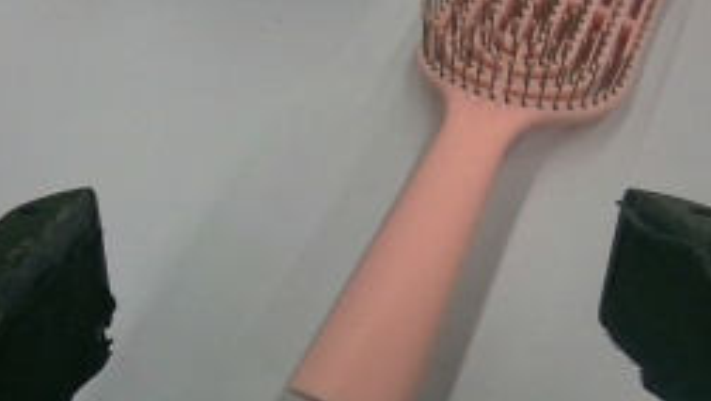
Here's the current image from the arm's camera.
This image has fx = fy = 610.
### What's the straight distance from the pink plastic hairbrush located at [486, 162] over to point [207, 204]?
4 inches

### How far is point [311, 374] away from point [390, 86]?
5 inches

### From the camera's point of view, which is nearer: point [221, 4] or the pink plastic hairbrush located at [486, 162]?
the pink plastic hairbrush located at [486, 162]

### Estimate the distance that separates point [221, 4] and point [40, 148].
4 inches

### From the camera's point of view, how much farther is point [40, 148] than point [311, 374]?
3 inches

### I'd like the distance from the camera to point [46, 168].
9 inches

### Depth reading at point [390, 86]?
9 inches

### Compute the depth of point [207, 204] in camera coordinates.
8 inches

